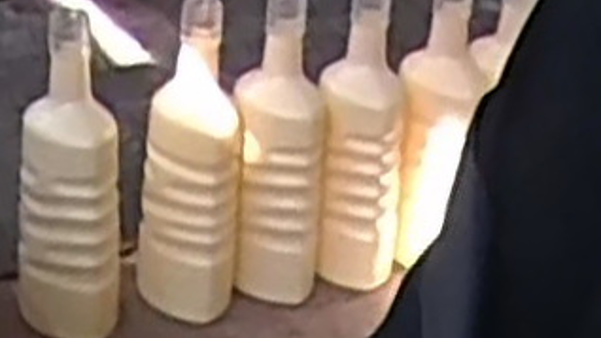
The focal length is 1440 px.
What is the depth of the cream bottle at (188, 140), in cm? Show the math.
Edge pixels: (204, 0), (180, 321)
True span ≈ 27.3 cm
Span in pixels = √((204 − 180)² + (321 − 0)²) = 322 px
Depth = focal length × true span ÷ span in pixels = 1440 × 27.3 ÷ 322 = 122.1 cm
